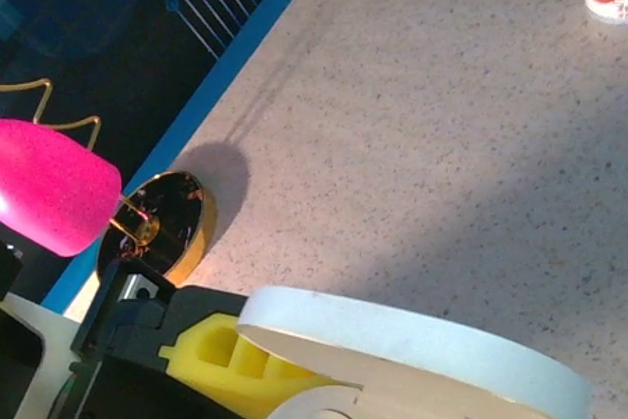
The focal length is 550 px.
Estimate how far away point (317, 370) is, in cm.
11.5
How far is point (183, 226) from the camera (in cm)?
55.6
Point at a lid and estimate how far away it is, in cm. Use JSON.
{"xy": [420, 361], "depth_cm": 7.6}
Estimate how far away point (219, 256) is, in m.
0.534
